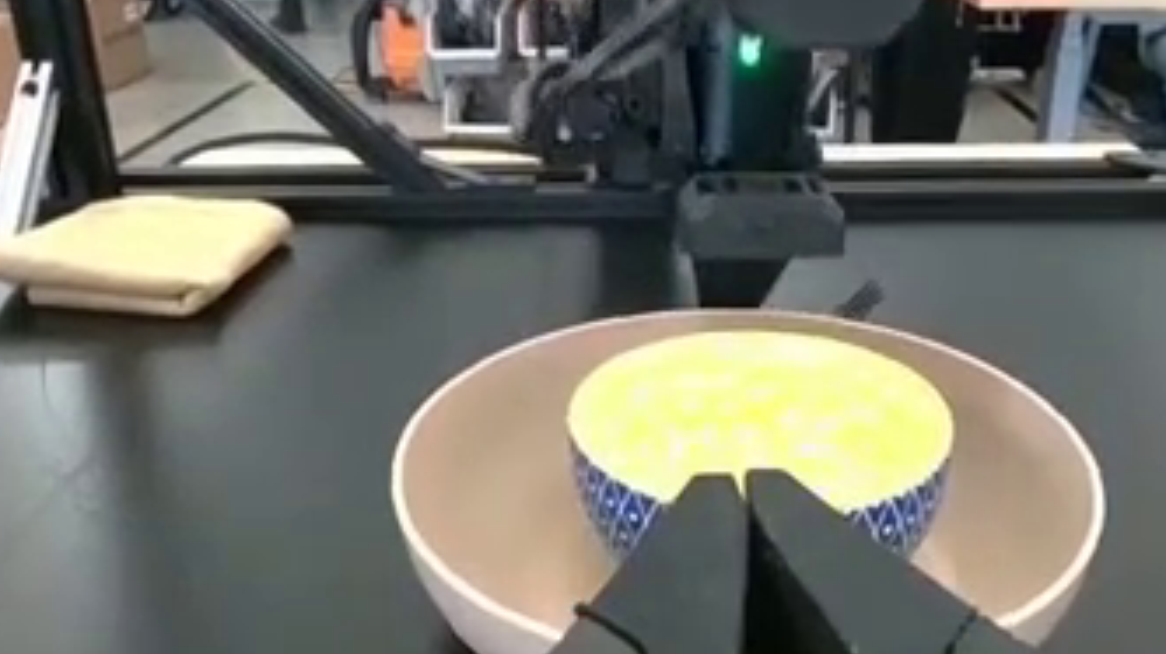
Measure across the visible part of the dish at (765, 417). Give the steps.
Actual size ≈ 11.1 cm
Edges: (572, 442), (950, 442)
Size in the image = 950 - 572 = 378 px
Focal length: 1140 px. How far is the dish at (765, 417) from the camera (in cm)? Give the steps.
Distance from the camera = focal length × actual size / size in the image = 1140 × 11.1 / 378 = 33.5 cm
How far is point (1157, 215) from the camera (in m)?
0.710
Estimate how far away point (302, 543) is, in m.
0.400
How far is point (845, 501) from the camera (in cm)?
30.8
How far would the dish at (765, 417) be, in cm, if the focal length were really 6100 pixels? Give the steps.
Distance from the camera = focal length × actual size / size in the image = 6100 × 11.1 / 378 = 179.1 cm
